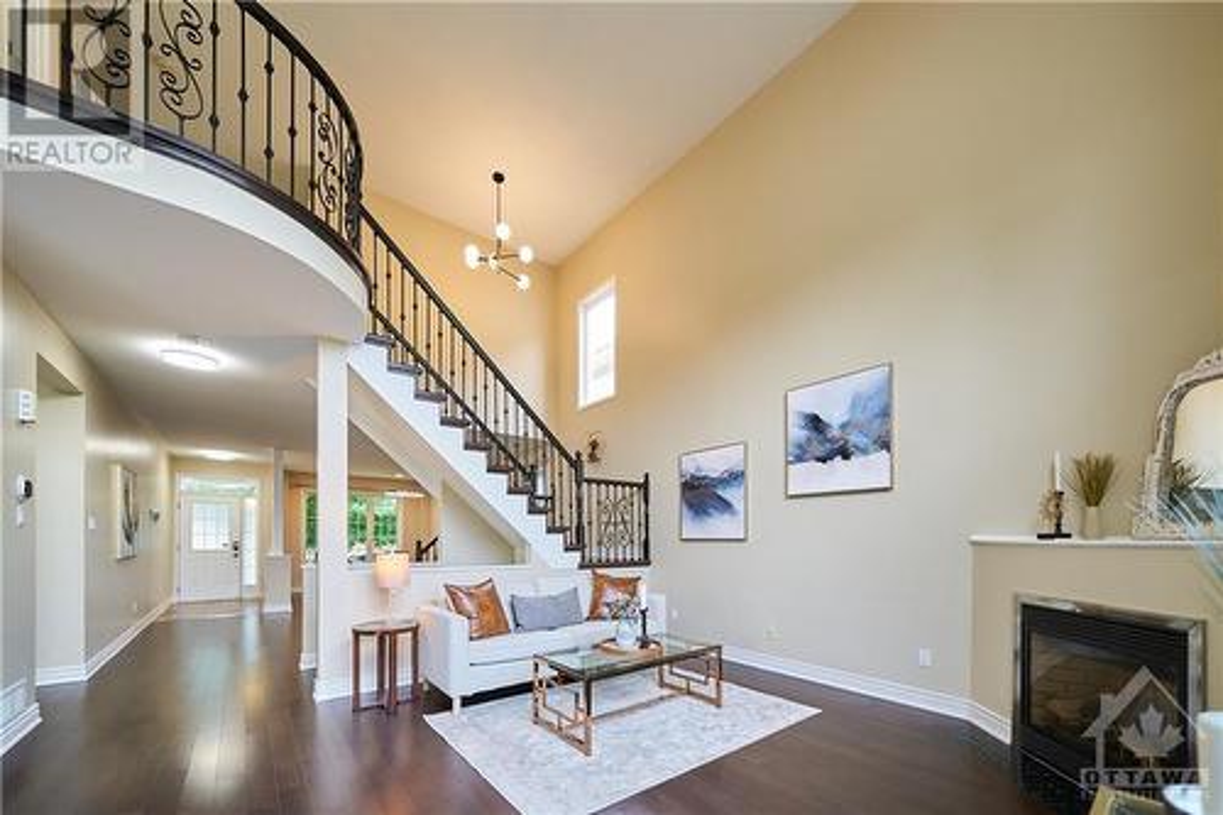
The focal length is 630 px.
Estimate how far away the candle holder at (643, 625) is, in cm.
450.8
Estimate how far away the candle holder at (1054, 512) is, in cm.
355.5
